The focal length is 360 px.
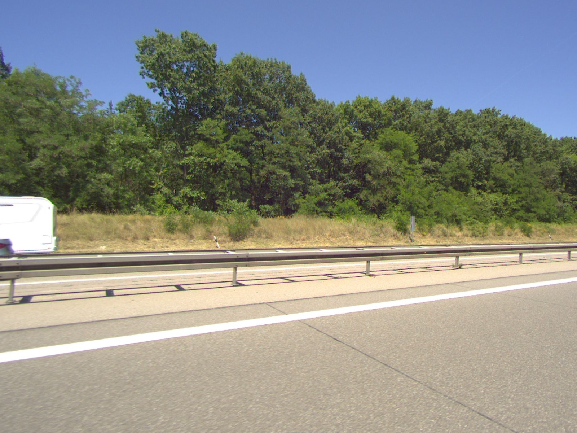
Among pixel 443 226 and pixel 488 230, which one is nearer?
pixel 443 226

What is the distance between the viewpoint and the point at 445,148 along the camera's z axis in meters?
67.6

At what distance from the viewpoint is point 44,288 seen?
304 inches

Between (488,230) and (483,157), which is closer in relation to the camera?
(488,230)

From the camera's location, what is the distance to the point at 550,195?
224 feet

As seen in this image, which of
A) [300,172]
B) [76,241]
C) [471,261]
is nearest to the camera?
[76,241]

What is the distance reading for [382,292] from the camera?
721 cm

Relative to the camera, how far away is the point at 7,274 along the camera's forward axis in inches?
232

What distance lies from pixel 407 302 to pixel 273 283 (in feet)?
10.3

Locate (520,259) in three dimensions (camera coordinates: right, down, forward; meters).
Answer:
(9.31, 1.68, 13.95)

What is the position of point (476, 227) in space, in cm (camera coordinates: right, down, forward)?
(2500, 134, 4627)

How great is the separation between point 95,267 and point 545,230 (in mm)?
64953

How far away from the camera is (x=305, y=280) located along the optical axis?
8.53m

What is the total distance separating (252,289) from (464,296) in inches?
167

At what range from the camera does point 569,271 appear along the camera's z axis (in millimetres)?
10791

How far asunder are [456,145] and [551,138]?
25772mm

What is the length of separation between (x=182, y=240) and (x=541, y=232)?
53.9 meters

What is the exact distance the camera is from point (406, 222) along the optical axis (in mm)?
41482

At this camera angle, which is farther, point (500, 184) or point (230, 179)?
point (500, 184)

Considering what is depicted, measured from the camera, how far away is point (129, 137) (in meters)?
34.3

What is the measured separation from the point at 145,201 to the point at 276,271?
95.3ft

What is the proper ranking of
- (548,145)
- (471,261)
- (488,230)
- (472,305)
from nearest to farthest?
(472,305) < (471,261) < (488,230) < (548,145)

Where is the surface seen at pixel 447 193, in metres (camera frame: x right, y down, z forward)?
(22.36, -3.12, 49.14)
